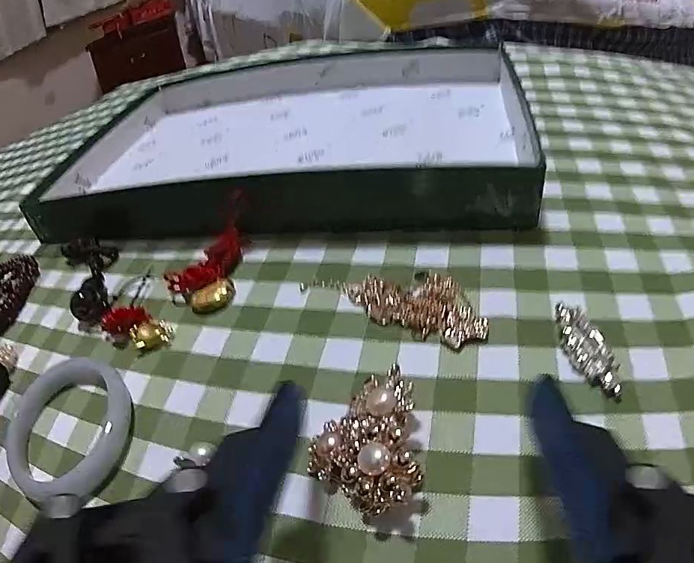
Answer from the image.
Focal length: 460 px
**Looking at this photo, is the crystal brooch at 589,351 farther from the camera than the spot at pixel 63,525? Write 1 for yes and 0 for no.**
1

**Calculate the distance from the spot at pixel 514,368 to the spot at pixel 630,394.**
~4.3 cm

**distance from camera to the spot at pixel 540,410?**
~9.8 cm

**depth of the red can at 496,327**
red can not visible

